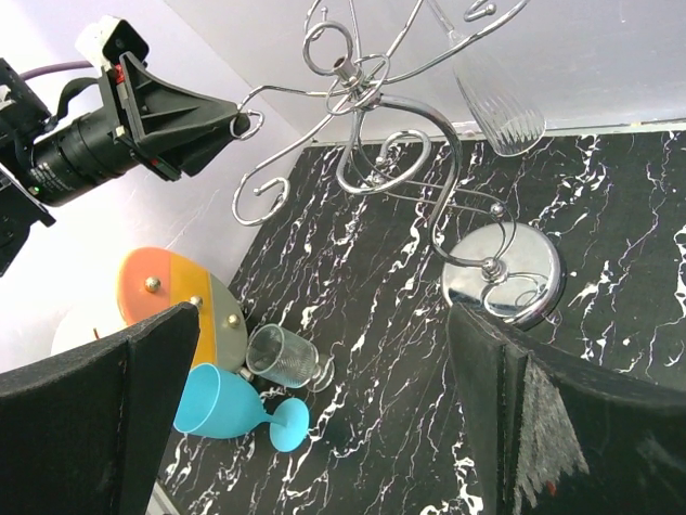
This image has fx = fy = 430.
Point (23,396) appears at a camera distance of 7 cm.
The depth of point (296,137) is 97 cm.
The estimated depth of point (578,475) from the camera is 7 cm.
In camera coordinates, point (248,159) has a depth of 90 cm.
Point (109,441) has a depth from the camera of 9 cm.
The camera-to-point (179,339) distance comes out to 13 cm.
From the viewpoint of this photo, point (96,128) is 36 cm away.
